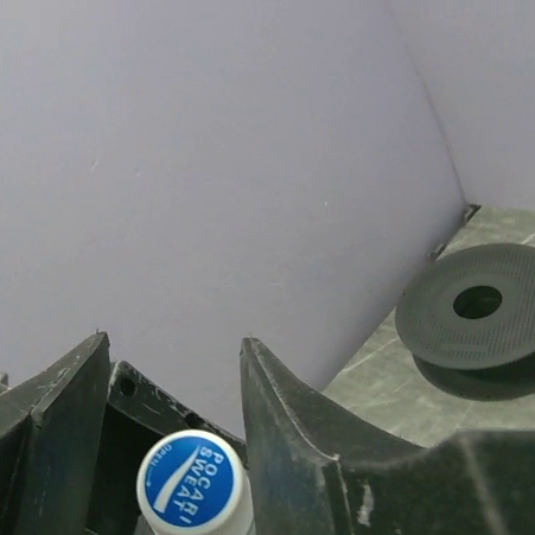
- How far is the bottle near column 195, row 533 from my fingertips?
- 4.9 centimeters
